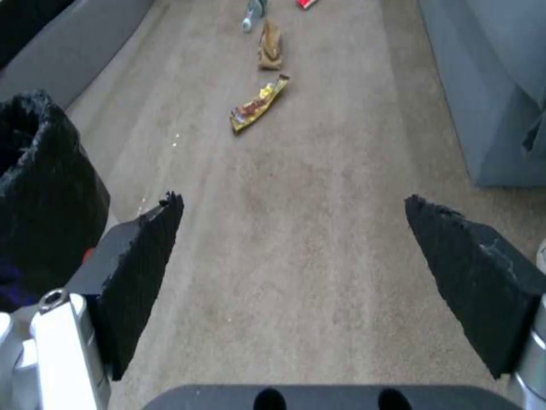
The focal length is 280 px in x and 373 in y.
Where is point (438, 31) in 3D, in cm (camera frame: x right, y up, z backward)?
(41.6, 33.2, -69.1)

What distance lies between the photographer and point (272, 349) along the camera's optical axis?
1.494 feet

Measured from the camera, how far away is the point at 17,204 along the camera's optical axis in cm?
37.9

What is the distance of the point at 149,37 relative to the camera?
3.899 ft

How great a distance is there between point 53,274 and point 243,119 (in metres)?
0.486

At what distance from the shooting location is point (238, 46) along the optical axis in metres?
0.993

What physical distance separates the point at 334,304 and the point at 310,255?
0.085 meters

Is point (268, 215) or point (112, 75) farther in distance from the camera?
point (112, 75)

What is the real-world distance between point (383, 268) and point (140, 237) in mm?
466

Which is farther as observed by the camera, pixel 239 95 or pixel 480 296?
pixel 239 95

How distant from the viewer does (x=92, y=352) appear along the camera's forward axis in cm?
6.8

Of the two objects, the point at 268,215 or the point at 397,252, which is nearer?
the point at 397,252

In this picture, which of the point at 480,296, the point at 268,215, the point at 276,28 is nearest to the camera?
the point at 480,296

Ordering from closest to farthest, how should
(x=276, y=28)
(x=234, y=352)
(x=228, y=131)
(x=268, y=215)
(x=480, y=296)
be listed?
1. (x=480, y=296)
2. (x=234, y=352)
3. (x=268, y=215)
4. (x=228, y=131)
5. (x=276, y=28)

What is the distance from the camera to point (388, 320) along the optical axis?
0.442 m

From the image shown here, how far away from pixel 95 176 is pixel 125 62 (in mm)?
774

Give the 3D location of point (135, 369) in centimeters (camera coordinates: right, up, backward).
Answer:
(-24.1, -21.4, -48.2)

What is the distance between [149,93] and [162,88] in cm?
4.5

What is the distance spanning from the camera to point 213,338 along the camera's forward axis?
0.483 metres

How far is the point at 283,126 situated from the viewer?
2.376 ft

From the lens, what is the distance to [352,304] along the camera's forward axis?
0.465 m

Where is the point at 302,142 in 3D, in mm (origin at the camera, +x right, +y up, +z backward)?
(71, 118, -682)

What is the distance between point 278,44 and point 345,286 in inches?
25.61
